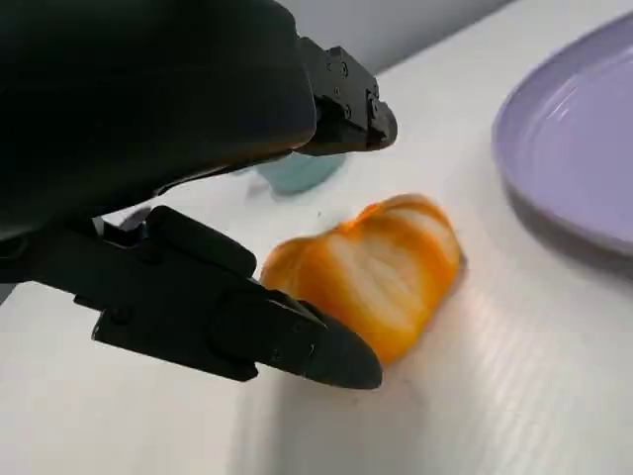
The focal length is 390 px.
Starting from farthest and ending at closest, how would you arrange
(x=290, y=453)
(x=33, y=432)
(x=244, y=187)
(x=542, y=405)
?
(x=244, y=187) → (x=33, y=432) → (x=290, y=453) → (x=542, y=405)

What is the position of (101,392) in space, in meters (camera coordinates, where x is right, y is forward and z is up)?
(-0.152, 0.266, -0.106)

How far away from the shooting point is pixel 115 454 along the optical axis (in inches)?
8.54

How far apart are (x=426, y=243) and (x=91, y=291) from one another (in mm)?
124

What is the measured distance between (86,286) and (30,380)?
350 mm

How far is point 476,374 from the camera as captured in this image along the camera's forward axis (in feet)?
0.48

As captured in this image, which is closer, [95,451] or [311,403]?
[311,403]

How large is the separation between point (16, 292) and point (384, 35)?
1.918 feet

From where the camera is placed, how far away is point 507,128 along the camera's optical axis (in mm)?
197

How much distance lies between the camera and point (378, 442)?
0.15 meters

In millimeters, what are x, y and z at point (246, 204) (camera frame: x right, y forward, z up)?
(-68, 352, 31)

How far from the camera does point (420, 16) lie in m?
0.40

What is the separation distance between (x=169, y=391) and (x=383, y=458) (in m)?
0.14

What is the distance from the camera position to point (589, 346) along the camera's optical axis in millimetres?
134

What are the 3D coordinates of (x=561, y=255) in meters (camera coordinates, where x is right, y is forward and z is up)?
(0.101, 0.164, -0.007)

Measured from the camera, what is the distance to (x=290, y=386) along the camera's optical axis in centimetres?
18.9

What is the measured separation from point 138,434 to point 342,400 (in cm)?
13.0

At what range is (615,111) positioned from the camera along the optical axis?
0.19m

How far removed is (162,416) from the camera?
21.9 centimetres

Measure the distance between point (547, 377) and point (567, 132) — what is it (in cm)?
13.1

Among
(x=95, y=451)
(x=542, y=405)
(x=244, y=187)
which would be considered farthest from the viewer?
(x=244, y=187)

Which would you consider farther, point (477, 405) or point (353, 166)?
point (353, 166)

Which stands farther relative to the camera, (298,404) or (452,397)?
(298,404)
